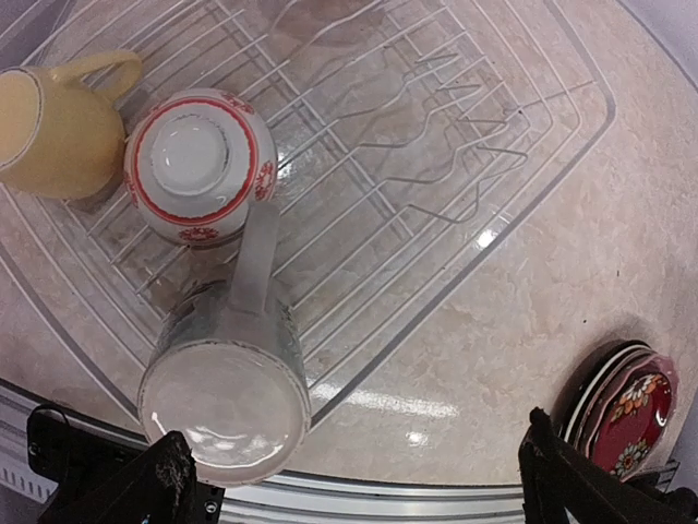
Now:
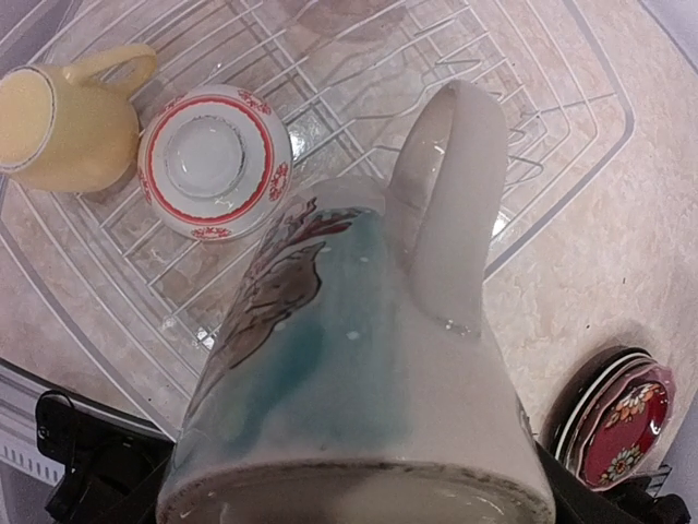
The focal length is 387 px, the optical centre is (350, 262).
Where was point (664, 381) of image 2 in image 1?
[666, 372]
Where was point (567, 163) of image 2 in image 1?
[550, 154]
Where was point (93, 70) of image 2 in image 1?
[79, 72]
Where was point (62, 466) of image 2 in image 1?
[55, 484]
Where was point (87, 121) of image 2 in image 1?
[73, 123]
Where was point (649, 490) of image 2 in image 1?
[659, 486]
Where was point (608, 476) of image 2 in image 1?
[616, 472]
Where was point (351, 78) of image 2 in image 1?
[333, 80]
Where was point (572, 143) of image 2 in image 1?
[555, 135]
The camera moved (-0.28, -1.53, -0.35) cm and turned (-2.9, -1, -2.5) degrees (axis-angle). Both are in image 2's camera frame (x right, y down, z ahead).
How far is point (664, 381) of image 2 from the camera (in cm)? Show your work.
Match in image 1: (666, 372)
Lens distortion: too large to triangulate
Depth ≈ 36.8 cm
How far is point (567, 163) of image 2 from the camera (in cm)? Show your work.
Match in image 1: (550, 154)
Lens distortion: too large to triangulate
Depth ≈ 35.9 cm
